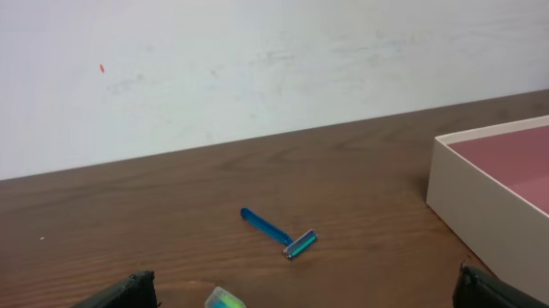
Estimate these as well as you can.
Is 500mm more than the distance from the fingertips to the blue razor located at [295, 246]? Yes
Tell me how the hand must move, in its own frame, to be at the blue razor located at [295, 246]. Left by 4mm, then down by 145mm, then forward by 196mm
